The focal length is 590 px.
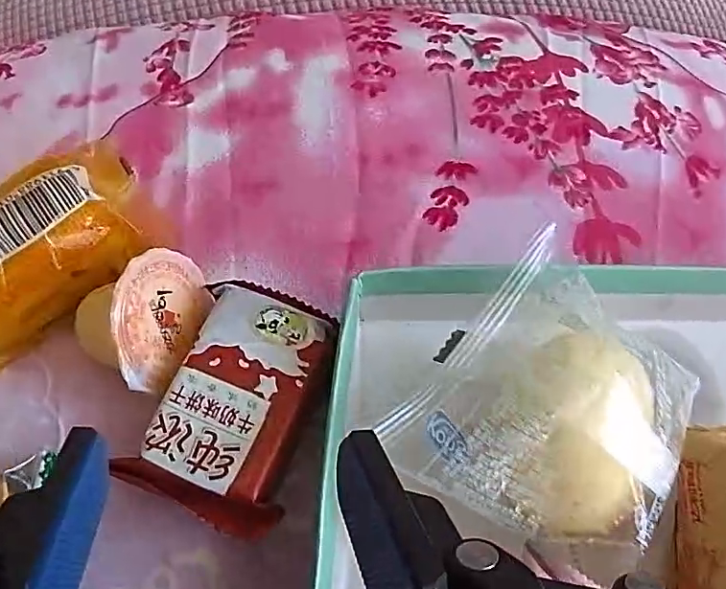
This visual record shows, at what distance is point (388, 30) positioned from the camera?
261 millimetres

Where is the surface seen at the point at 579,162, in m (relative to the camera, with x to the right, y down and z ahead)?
(0.091, -0.052, 0.227)

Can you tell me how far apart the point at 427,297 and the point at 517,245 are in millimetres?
53

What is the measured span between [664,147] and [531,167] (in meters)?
0.068

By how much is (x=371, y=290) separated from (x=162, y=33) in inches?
7.33

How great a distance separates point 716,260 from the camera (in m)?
0.211

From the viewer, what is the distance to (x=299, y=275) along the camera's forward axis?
0.683 feet

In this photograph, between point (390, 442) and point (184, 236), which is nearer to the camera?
point (390, 442)

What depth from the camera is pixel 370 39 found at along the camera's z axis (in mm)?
256

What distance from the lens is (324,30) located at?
26.0cm

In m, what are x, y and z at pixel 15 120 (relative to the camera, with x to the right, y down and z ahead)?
(-0.163, -0.086, 0.239)

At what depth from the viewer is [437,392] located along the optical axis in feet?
0.507

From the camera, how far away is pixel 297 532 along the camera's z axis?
170mm

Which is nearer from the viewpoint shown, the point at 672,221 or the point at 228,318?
the point at 228,318

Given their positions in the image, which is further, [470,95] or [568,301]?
[470,95]

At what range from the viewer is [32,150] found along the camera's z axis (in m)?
0.231

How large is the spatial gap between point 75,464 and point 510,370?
0.341ft
